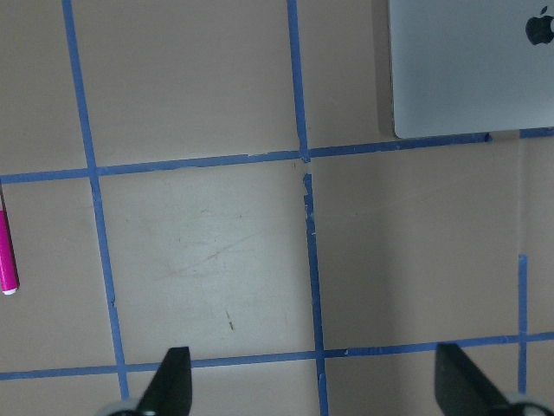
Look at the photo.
Prompt: Where does the pen at pixel column 3, row 251 sit laterally compared with the fingertips?
Response: 332 mm to the left.

Prompt: Self-check: in my camera frame, up or down to aim at the notebook at pixel column 468, row 69?
Response: Up, toward the notebook at pixel column 468, row 69.

Prompt: sideways move needed to align with the notebook at pixel column 468, row 69?
Response: Probably 186 mm to the right.

